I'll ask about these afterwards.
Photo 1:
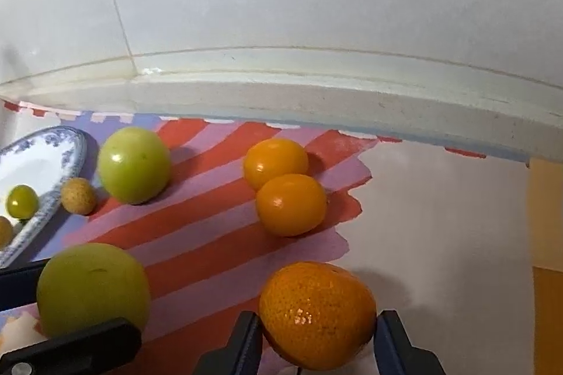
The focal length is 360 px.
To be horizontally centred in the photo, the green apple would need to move right.
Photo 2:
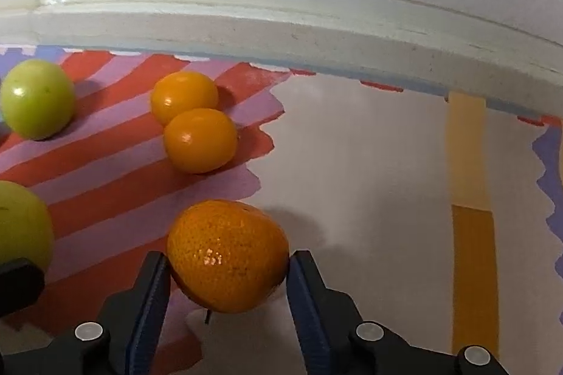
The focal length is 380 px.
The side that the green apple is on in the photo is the left.
